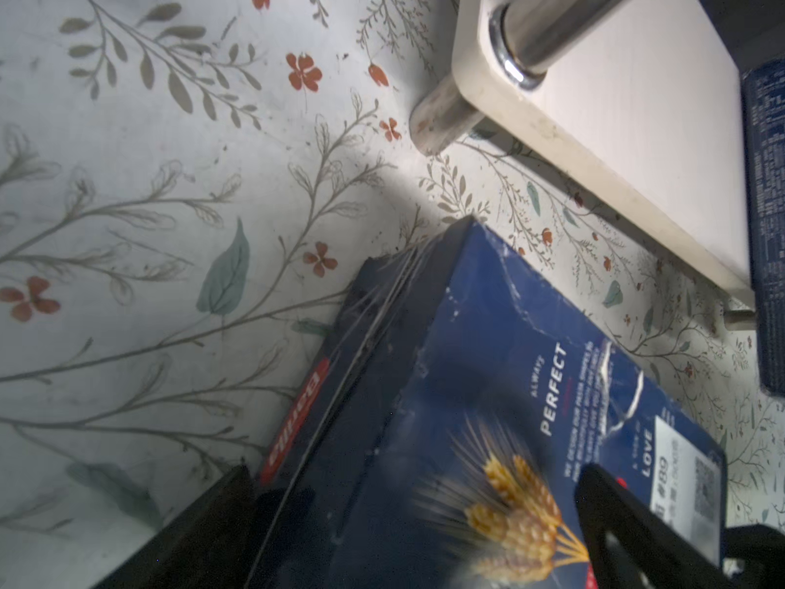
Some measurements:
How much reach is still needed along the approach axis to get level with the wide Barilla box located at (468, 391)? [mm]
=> Estimated 7mm.
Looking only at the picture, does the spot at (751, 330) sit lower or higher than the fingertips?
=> In the picture, the spot at (751, 330) appears higher than the fingertips.
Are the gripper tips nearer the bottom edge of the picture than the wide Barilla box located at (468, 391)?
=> Yes.
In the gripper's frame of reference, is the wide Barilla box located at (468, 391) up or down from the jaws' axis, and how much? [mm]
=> Shift 26mm up.
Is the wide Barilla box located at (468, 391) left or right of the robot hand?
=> Right, judging by the image.
